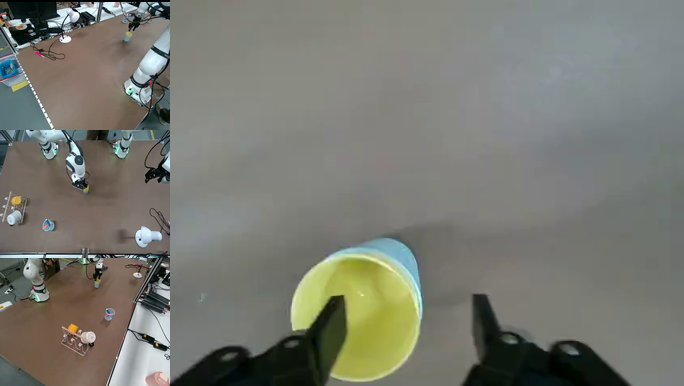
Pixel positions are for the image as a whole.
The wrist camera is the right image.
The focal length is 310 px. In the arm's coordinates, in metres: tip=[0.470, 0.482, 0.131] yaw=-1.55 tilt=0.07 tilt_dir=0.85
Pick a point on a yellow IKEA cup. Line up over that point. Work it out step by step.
Yellow IKEA cup: pixel (362, 309)
Where the gripper would land: (415, 286)
Gap right in the image ≈ -0.044 m
Gap up in the image ≈ -0.033 m
Image right, in the arm's axes = (cos(yaw), sin(yaw)) = (cos(-1.55), sin(-1.55)) = (0.021, -1.000)
Image up, in the arm's axes = (-sin(yaw), cos(yaw)) = (1.000, 0.021)
Move = gap right * image right + gap up * image up = -0.044 * (0.021, -1.000) + (-0.033) * (1.000, 0.021) = (-0.034, 0.043) m
Target = tip + move = (0.470, 0.482) + (-0.034, 0.043) = (0.436, 0.525) m
Distance to move = sqrt((-0.034)^2 + 0.043^2) = 0.055 m
Lined up before the move (within 0.02 m)? 0.055 >= 0.02, so no
